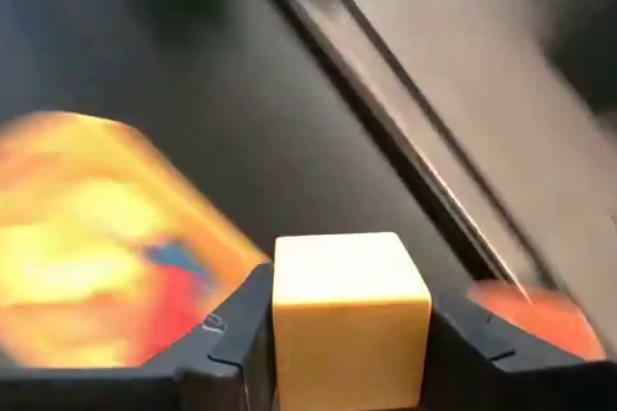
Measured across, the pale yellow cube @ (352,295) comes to 3.1 centimeters.
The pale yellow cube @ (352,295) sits 7.8 centimeters from the camera.
